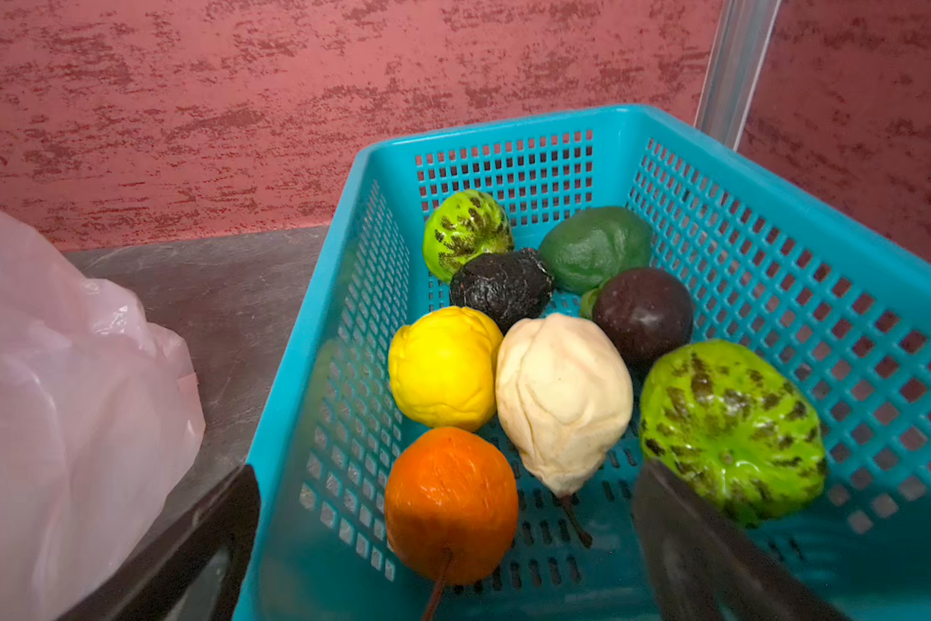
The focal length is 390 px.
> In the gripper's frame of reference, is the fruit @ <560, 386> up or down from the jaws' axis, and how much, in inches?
down 1.6 inches
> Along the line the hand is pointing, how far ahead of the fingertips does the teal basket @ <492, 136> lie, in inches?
about 12.0 inches
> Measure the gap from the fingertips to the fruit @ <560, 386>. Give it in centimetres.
about 10.4 centimetres
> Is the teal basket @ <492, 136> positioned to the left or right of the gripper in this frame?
right
